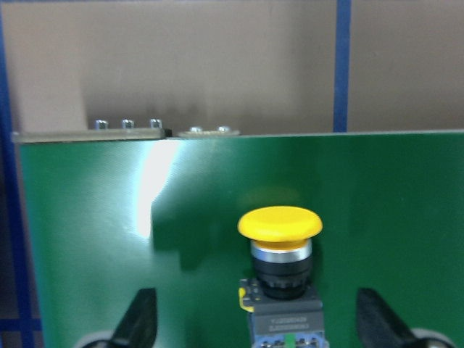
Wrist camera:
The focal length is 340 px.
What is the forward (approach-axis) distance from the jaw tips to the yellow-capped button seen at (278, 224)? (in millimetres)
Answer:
7 millimetres.
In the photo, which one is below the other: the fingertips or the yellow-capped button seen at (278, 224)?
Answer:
The fingertips.
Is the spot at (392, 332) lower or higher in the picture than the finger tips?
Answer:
Lower.
